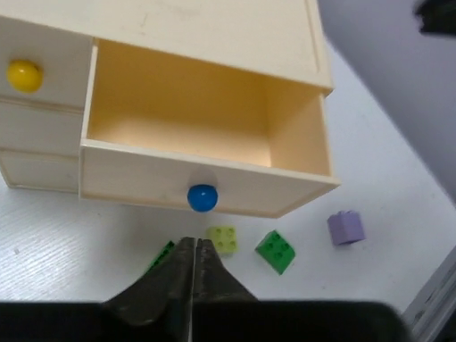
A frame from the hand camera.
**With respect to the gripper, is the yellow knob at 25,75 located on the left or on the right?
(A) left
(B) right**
A

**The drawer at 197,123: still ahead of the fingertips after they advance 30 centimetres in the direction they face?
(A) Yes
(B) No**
B

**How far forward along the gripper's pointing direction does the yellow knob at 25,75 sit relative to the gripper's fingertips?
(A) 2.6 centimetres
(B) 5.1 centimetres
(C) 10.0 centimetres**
C

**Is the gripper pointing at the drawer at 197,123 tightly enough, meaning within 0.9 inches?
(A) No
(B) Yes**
A

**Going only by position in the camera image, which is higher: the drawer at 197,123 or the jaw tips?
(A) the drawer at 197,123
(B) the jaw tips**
A

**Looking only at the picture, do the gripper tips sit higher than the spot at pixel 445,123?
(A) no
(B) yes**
A

